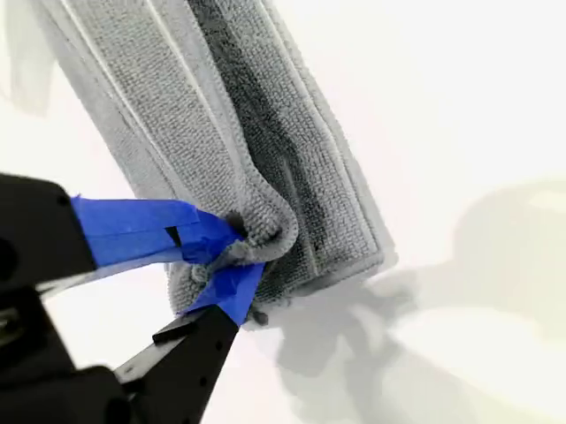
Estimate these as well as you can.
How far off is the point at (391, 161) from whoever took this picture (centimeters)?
15 cm
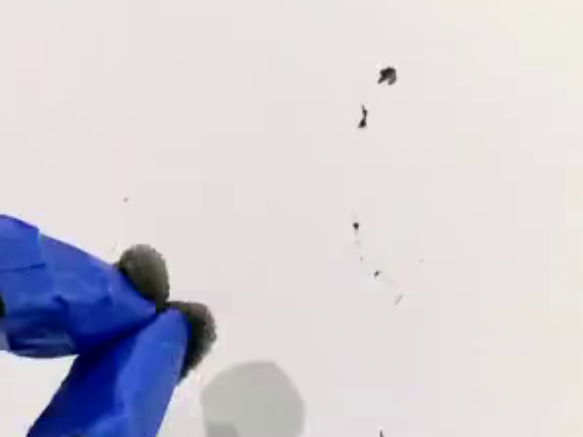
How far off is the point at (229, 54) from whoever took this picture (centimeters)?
18 cm
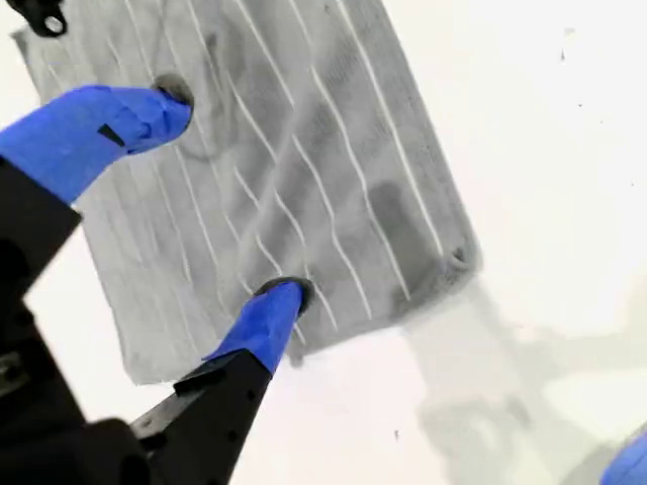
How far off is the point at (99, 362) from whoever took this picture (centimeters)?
40 cm
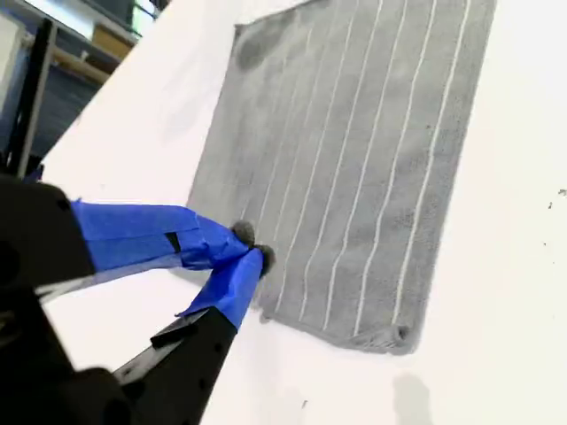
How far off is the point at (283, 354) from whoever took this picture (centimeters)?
29 cm
